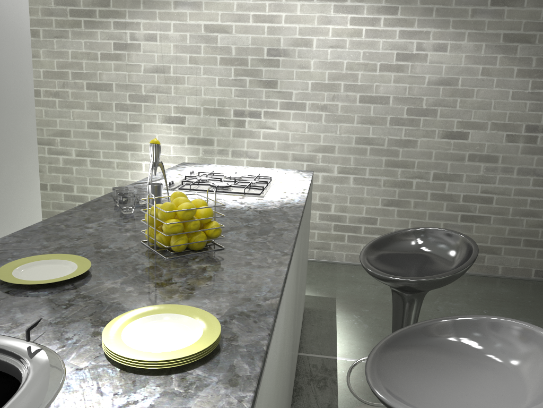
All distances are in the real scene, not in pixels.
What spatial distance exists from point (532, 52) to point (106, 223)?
3.59 metres

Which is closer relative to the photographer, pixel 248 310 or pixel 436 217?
pixel 248 310

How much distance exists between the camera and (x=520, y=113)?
3.83m

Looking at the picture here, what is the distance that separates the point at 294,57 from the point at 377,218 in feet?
5.11

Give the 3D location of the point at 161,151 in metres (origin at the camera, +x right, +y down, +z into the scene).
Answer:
(-1.00, -0.48, 4.28)

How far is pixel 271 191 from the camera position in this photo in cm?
238

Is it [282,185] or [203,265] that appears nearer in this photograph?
[203,265]

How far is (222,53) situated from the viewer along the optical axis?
403cm

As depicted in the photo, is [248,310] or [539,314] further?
[539,314]

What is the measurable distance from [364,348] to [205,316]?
82.9 inches

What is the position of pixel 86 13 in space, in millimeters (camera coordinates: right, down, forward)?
(-1611, -1658, 4100)

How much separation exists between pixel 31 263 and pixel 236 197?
3.54 feet

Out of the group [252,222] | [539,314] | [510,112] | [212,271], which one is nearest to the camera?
[212,271]

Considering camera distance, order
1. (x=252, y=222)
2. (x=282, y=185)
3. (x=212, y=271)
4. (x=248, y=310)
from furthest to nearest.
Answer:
(x=282, y=185) > (x=252, y=222) > (x=212, y=271) > (x=248, y=310)

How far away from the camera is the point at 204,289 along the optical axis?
45.2 inches

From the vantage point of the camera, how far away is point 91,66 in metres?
4.19

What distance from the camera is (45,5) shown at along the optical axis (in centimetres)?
413

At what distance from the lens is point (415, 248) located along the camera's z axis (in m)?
2.05

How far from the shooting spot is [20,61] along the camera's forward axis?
300 centimetres

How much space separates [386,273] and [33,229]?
1.25 meters

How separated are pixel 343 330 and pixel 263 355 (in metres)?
2.29

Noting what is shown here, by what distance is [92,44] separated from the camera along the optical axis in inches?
163
